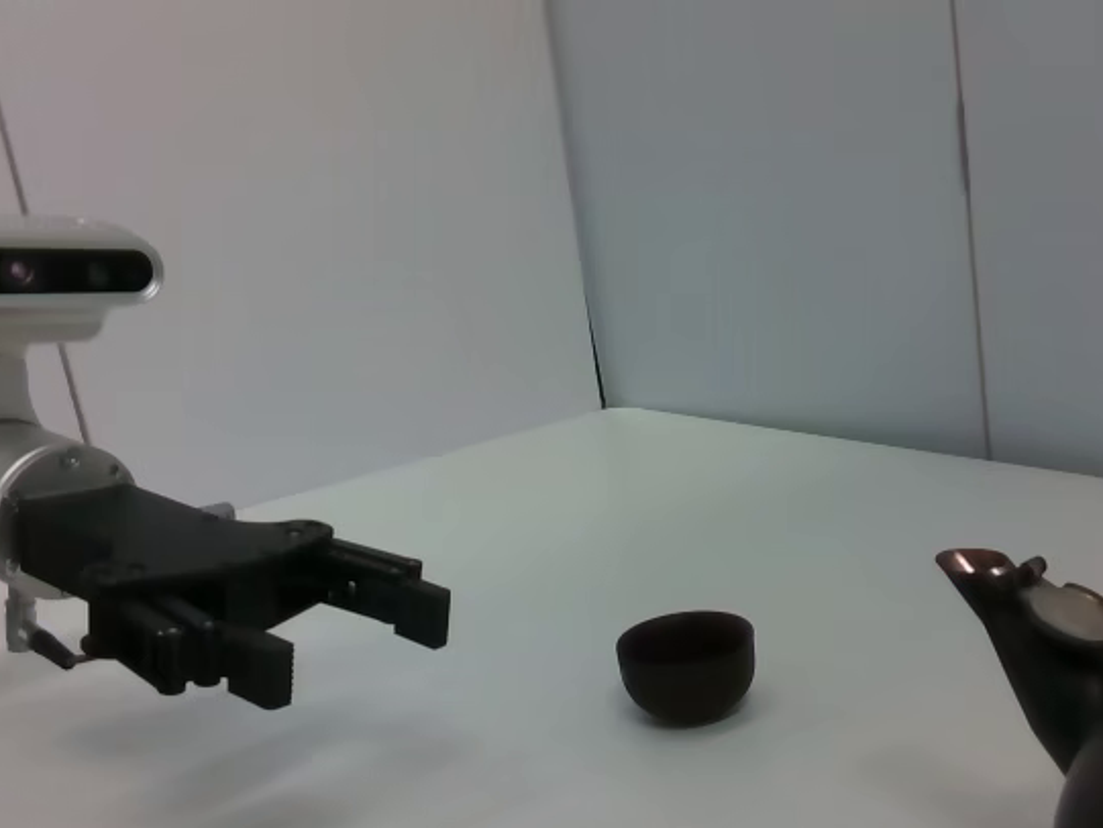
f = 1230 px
How far does the teacup lie from the point of view of this shot? Measure in inches.
Answer: About 18.5 in from the camera.
What's the actual width across the teacup? Measure in inches.
Answer: Best guess: 1.9 in.
